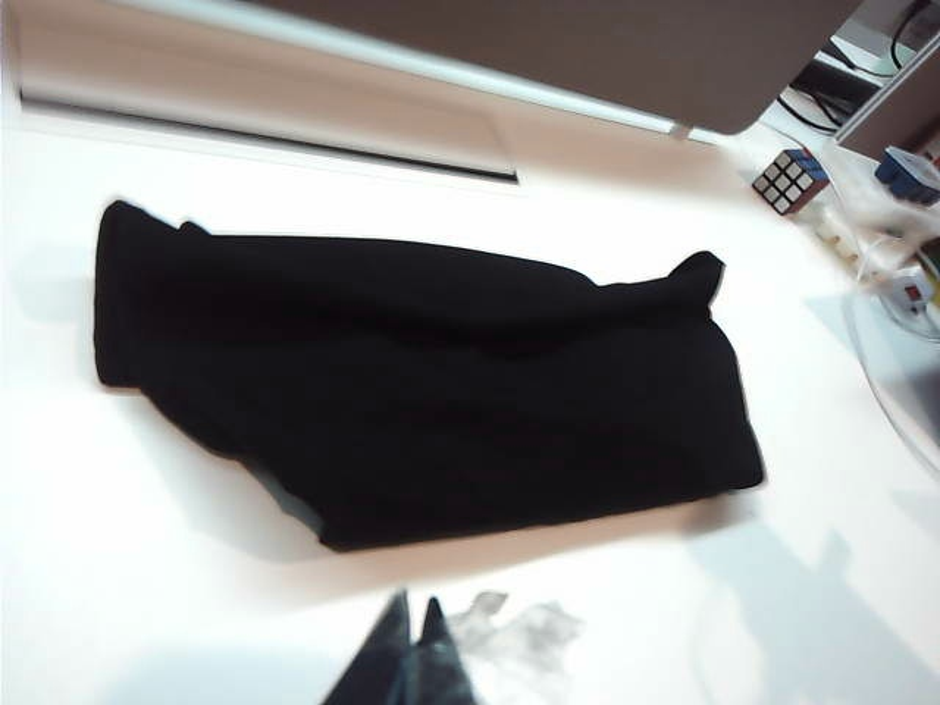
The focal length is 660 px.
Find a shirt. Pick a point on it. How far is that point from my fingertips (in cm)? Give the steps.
Where the fingertips would meet: at (417, 621), depth: about 9.5 cm
Shirt: at (411, 391), depth: about 36.2 cm
Ahead = object depth - fingertip depth = 36.2 - 9.5 = 26.7 cm
Right of the fingertips: about -2.9 cm
Down from the fingertips: about -1.8 cm
Straight-line distance = sqrt(ahead^2 + right^2 + down^2) = sqrt(26.7^2 + (-2.9)^2 + (-1.8)^2) = 26.9 cm
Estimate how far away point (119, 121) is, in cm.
42.9
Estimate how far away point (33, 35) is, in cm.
43.7
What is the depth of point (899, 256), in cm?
83.6
